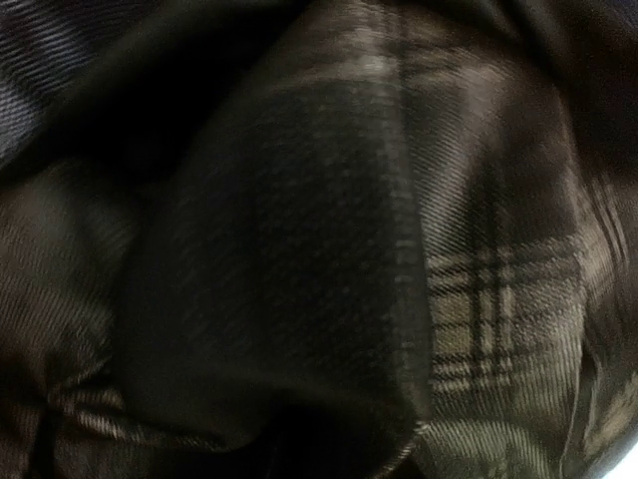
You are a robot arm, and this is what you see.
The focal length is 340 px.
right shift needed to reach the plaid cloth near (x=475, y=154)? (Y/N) Y
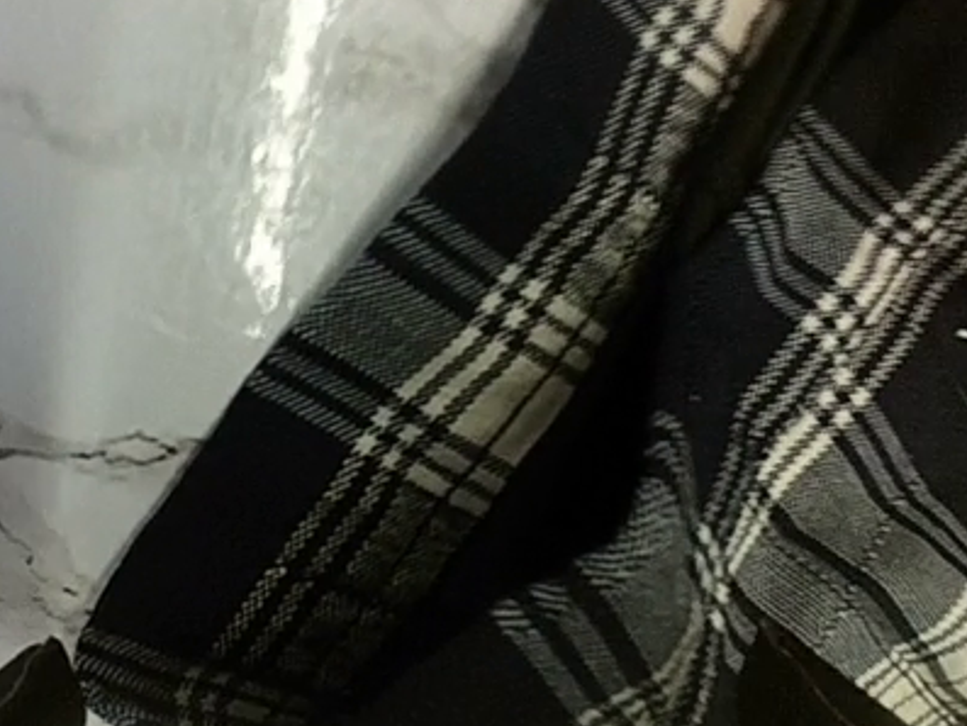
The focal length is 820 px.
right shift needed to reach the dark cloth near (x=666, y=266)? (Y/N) Y
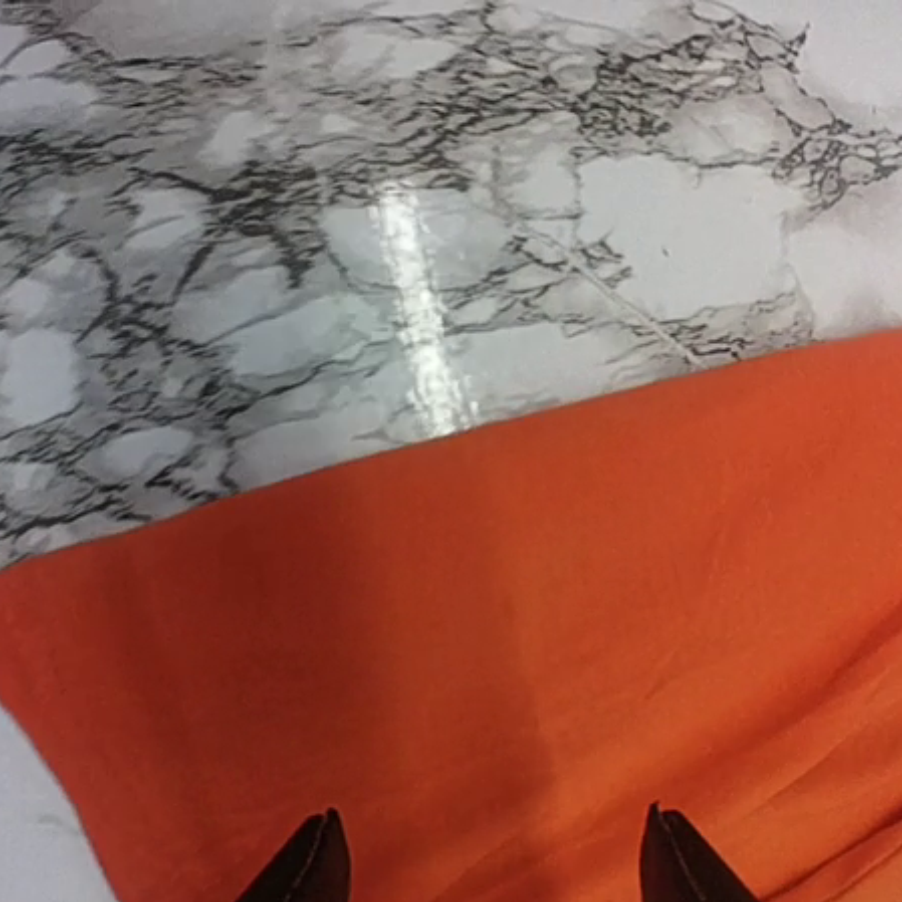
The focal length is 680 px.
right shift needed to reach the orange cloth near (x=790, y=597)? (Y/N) Y
